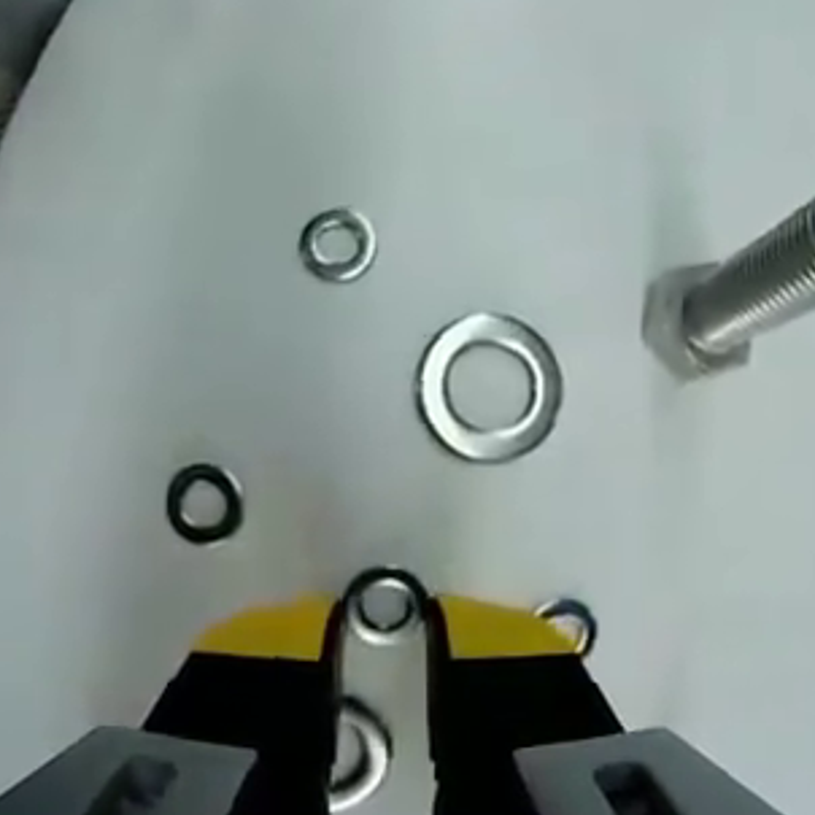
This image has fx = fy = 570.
To pick up the small washer at <330, 268>, how wide is it across in centimetres? A rough figure will do.
2 centimetres

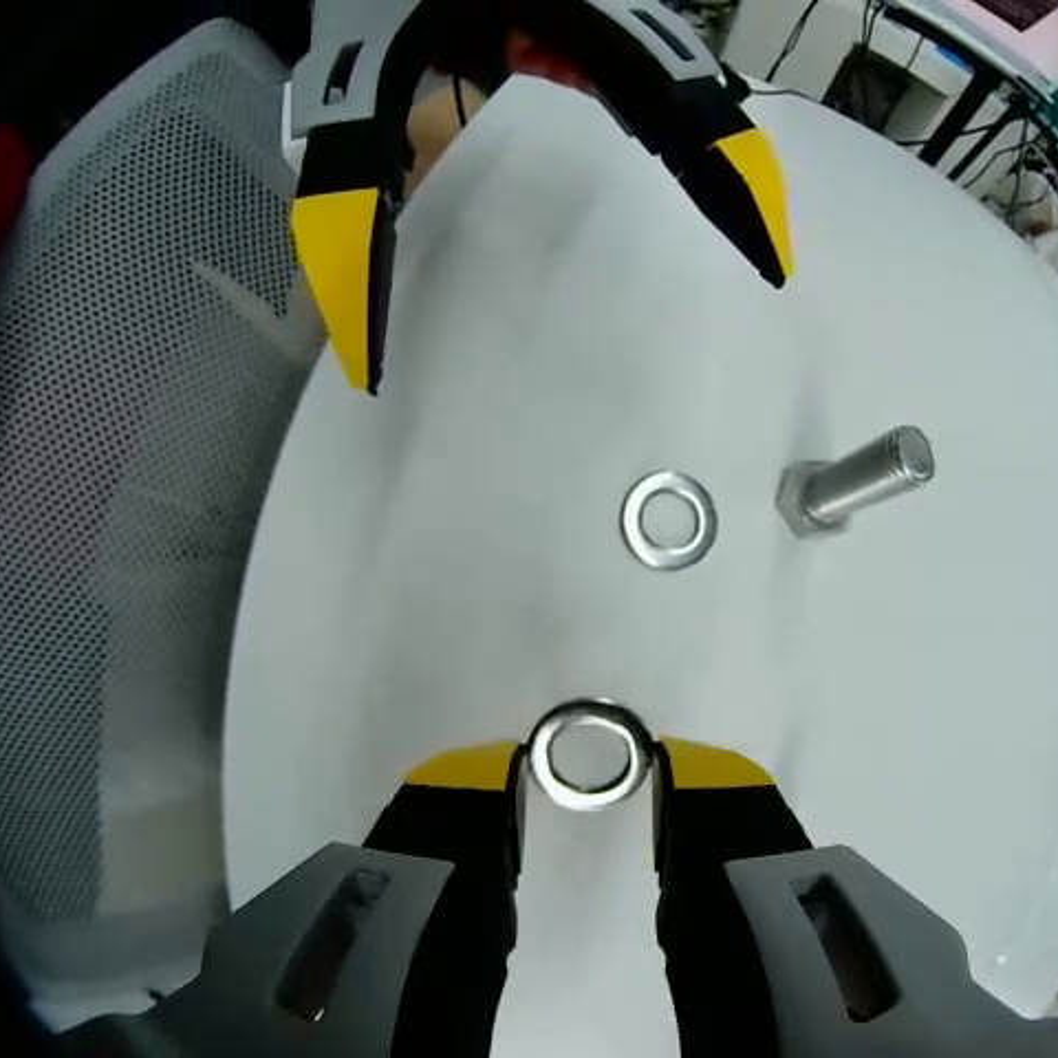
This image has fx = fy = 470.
To pick up the silver washer at <664, 483>, how wide is it across in centimetres? A rough figure will do.
3 centimetres

